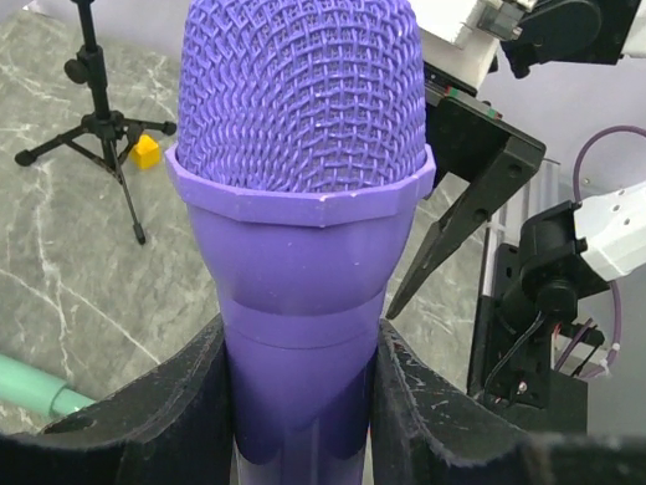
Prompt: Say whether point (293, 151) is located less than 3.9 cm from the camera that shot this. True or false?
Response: false

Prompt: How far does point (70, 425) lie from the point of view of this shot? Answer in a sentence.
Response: From the lens, point (70, 425) is about 7.4 cm away.

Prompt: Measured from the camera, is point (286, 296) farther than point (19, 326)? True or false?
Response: false

